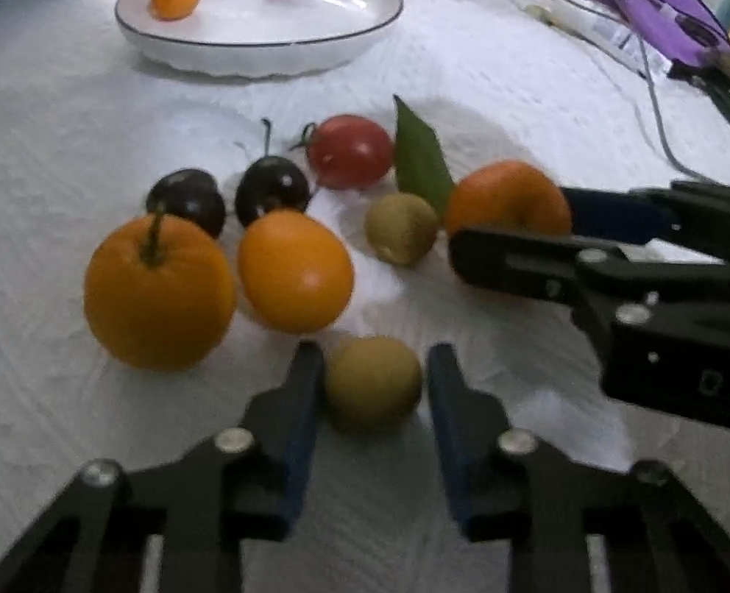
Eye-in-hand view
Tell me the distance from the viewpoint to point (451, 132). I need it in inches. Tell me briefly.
Point (451, 132) appears at a camera distance of 8.2 inches.
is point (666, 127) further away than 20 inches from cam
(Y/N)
N
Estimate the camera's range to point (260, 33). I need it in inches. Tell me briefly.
Point (260, 33) has a depth from the camera of 9.1 inches.
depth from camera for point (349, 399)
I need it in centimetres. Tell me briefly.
The z-distance from the camera to point (349, 399) is 11.1 centimetres.
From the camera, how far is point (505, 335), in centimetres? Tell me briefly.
Seen from the camera, point (505, 335) lies at a depth of 14.9 centimetres.
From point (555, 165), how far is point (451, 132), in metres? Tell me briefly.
Measured point to point, point (555, 165) and point (451, 132) are 0.056 metres apart.
